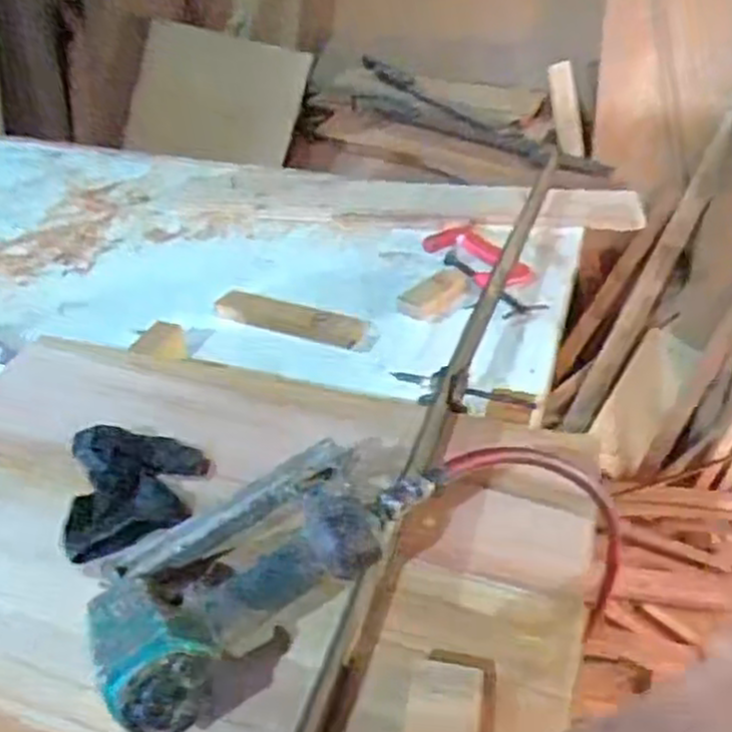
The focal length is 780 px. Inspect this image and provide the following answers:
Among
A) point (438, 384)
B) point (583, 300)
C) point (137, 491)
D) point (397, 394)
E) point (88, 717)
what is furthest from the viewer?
point (583, 300)

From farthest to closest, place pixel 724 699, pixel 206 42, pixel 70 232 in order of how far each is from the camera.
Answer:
1. pixel 206 42
2. pixel 70 232
3. pixel 724 699

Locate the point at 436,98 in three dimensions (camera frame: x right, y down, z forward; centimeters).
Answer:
(19.0, -71.8, 208.5)

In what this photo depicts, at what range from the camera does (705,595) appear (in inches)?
59.89

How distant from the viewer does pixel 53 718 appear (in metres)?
0.51

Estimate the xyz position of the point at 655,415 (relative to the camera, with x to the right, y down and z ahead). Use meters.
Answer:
(0.757, 0.130, 2.030)

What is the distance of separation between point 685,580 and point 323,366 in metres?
1.03

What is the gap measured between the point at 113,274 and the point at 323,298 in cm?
31.8

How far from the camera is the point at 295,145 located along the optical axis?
2036mm

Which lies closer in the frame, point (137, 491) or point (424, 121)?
point (137, 491)

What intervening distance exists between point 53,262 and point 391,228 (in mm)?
500

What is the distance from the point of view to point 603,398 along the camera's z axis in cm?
200.5

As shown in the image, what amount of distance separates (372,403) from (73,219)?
2.374 ft

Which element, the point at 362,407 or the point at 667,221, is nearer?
the point at 362,407

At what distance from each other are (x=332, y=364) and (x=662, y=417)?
138.4 centimetres

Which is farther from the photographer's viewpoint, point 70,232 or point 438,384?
point 70,232

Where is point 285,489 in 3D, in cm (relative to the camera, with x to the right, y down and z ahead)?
(-6.3, 9.6, 60.1)

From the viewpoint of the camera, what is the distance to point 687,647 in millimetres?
1412

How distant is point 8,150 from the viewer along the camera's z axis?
1.44 metres

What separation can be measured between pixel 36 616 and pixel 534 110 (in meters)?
1.88

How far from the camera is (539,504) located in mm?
652

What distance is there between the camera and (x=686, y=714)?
300 mm

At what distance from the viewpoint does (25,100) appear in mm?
2577
